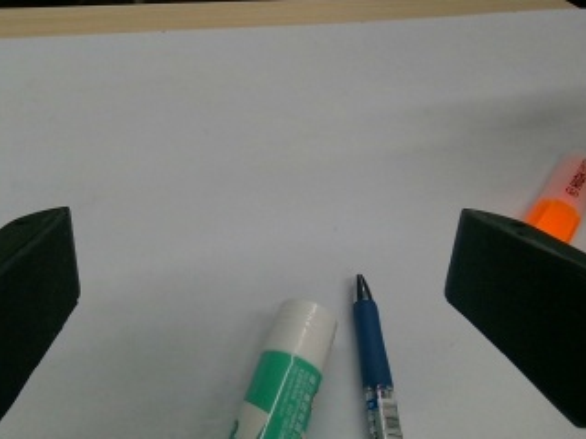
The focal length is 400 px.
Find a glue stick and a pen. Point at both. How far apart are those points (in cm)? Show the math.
Glue stick: at (275, 412), depth ~ 13.8 cm
Pen: at (383, 421), depth ~ 15.3 cm
Gap across the image ~ 4.5 cm
Depth gap = 15.3 - 13.8 = 1.5 cm
Straight-line distance = sqrt(gap across the image**2 + depth gap**2) = sqrt(4.5**2 + 1.5**2) = 4.7 cm
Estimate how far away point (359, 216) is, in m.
0.231
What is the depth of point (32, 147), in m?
0.235
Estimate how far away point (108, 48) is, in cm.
31.1
